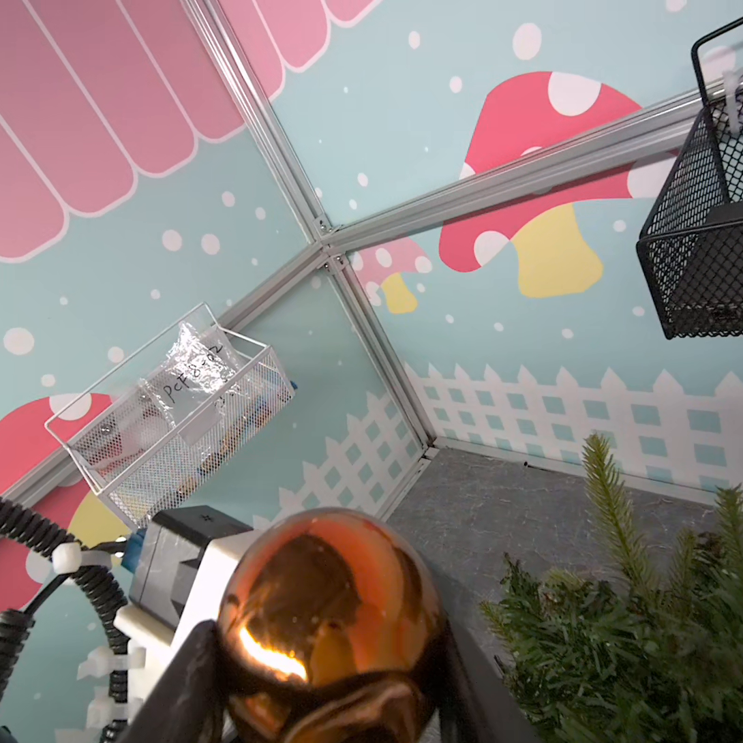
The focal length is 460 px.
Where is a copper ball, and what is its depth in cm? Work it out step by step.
Pixel: (328, 617)
Edges: (225, 662), (442, 633)
Span in pixels = √((442 - 225)² + (662 - 633)²) = 219 px
Actual span ≈ 3.9 cm
Depth = focal length × actual span / span in pixels = 460 × 3.9 / 219 = 8.2 cm
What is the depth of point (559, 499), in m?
0.69
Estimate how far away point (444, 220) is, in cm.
65.6
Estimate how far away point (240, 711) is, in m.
0.08
